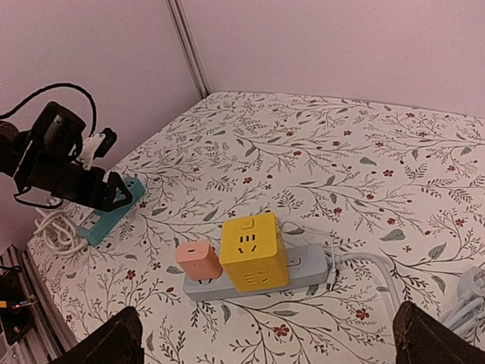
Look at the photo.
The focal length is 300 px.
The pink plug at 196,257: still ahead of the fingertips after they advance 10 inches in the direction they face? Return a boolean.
False

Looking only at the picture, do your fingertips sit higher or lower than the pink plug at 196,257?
The fingertips are lower in the picture.

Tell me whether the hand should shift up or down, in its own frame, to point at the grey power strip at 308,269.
Move the gripper down.

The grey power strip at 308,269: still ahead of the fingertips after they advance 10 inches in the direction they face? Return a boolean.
False

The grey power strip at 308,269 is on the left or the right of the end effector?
From what I can see, right.

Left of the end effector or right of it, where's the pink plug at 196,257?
I'd say left.

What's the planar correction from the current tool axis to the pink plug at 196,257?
Move the gripper 2.9 inches to the left and 5.0 inches down.

